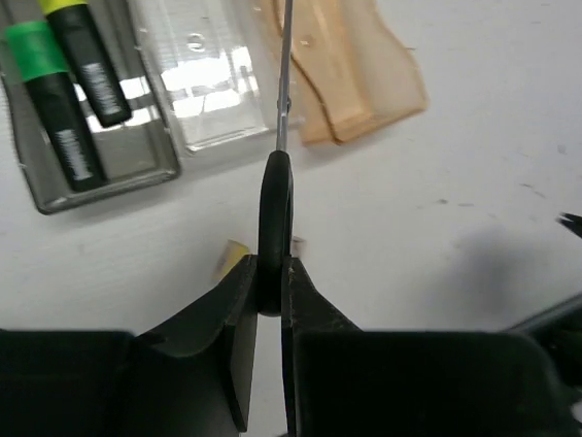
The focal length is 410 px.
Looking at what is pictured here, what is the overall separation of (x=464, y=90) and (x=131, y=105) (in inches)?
11.55

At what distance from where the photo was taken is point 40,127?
0.850ft

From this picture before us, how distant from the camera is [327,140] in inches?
13.06

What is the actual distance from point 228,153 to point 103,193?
95mm

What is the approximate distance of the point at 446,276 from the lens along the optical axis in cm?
39.1

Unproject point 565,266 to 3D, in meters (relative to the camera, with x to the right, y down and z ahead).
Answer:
(0.302, 0.053, 0.445)

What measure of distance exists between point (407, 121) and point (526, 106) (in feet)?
0.469

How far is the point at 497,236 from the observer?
1.337 feet

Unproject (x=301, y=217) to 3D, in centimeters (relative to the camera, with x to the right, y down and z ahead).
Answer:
(0.8, 0.0, 33.4)

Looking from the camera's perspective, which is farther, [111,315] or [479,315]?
[479,315]

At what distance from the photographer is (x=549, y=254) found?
1.426 feet

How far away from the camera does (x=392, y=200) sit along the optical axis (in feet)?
1.190

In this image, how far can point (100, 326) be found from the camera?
28.9 centimetres

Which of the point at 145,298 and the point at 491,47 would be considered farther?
the point at 491,47

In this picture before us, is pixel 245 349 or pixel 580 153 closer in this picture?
pixel 245 349

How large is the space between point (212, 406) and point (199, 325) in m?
0.020

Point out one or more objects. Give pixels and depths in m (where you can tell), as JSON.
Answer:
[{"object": "green marker", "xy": [52, 104], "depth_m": 0.250}, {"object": "orange bin", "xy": [361, 82], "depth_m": 0.342}, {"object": "scissors", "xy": [277, 191], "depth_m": 0.155}, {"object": "blades", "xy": [286, 62]}, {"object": "yellow marker", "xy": [78, 41], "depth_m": 0.252}, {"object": "clear bin", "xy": [201, 82]}]

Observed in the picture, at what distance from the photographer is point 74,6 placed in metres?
0.249
